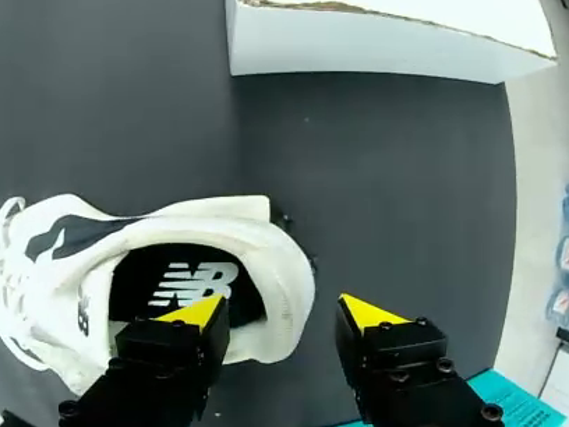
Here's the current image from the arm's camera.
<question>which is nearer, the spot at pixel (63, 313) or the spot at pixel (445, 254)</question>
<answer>The spot at pixel (63, 313)</answer>
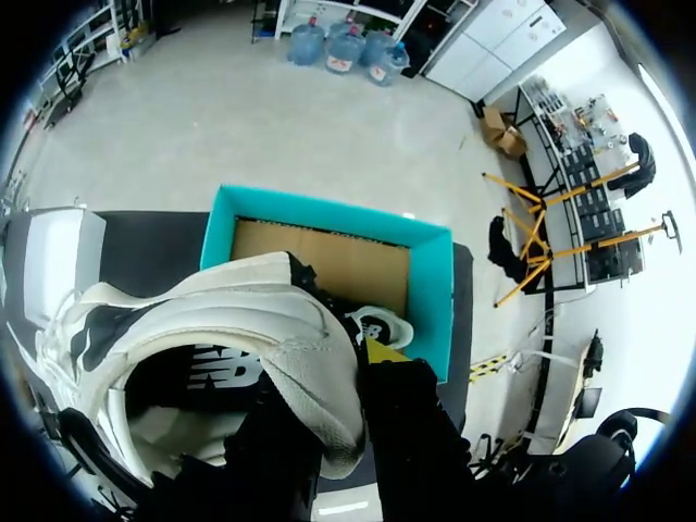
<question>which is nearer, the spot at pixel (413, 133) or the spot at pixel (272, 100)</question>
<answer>The spot at pixel (272, 100)</answer>
